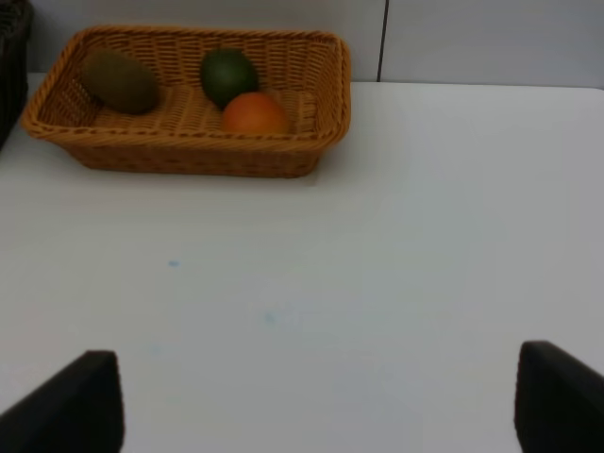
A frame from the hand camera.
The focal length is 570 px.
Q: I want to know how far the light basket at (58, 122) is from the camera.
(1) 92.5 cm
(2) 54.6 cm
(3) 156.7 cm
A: 2
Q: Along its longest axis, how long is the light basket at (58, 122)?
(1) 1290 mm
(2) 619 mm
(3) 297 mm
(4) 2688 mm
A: 3
